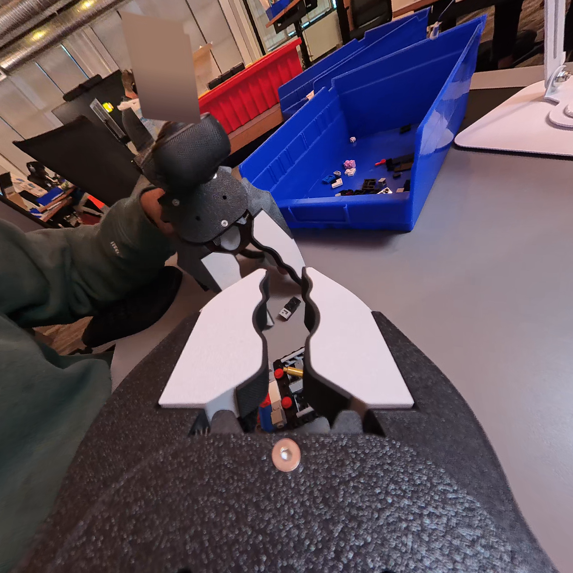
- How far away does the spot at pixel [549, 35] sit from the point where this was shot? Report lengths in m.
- 0.255 m
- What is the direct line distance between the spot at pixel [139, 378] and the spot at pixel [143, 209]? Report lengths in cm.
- 24.7 cm
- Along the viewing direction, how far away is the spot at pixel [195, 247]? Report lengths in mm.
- 212 mm
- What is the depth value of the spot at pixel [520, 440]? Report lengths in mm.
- 126 mm
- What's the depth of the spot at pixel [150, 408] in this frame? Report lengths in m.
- 0.062 m
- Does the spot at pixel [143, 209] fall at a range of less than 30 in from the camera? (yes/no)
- yes
